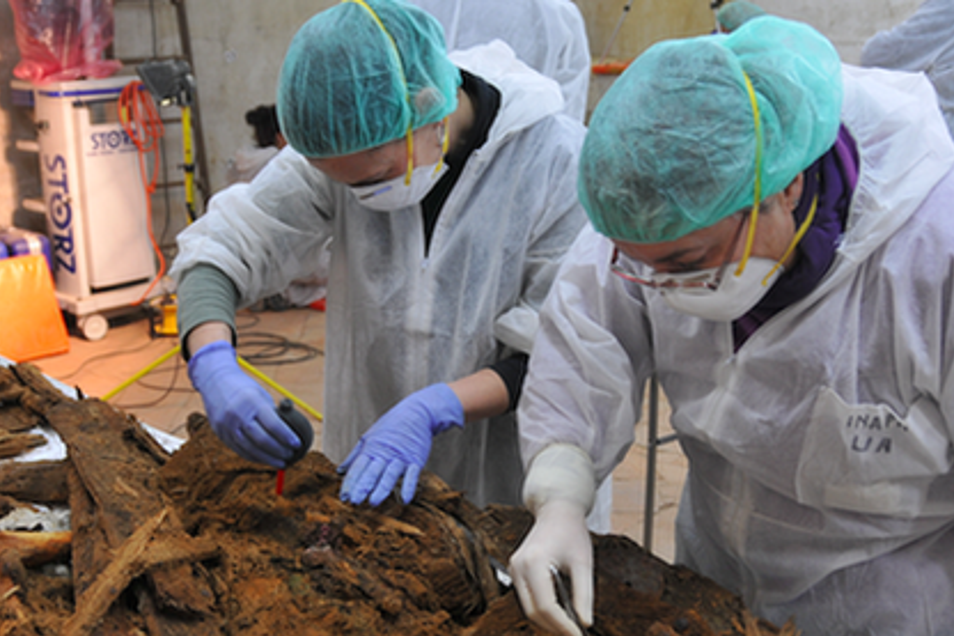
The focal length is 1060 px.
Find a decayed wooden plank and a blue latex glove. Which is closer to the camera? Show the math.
Decayed wooden plank: at (182, 588), depth ≈ 108.7 cm
Blue latex glove: at (400, 446), depth ≈ 134.1 cm
Comparison: 108.7 < 134.1
Closer to the camera: decayed wooden plank
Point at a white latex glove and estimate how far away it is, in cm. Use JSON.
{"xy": [558, 540], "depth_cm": 110.7}
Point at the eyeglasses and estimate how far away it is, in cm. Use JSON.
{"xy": [689, 274], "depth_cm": 101.2}
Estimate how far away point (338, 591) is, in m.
1.150
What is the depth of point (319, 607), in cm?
112.4
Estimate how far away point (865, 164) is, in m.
1.010
